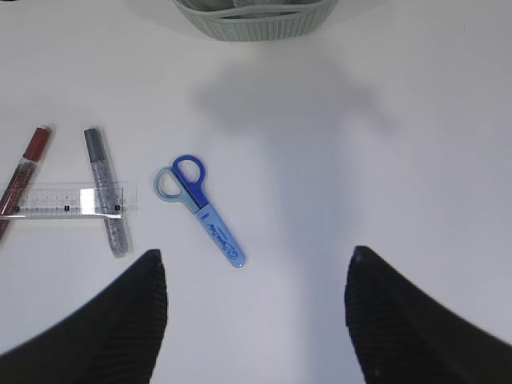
Question: what move, relative to the hand itself, reaches the pen holder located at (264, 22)
Use cm. Roughly is fine. Return JSON. Count right and up and forward as positive.
Answer: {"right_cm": 1, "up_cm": 5, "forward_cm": 25}

Question: For alignment with the scissors, would you move the gripper left or right? Return JSON.
Answer: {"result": "left"}

Question: What distance along the pointing axis separates the jaws from the scissors? Use cm. Roughly is fine. Return JSON.
Answer: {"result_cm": 25}

